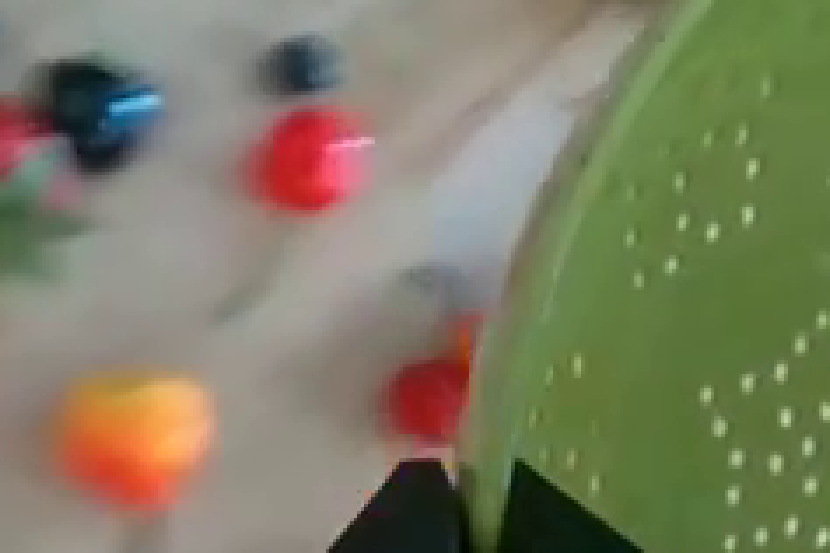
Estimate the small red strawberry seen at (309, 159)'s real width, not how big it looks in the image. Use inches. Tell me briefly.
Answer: 1.0 inches or so.
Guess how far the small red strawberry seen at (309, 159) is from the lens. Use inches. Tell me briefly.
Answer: Maybe 10.2 inches.
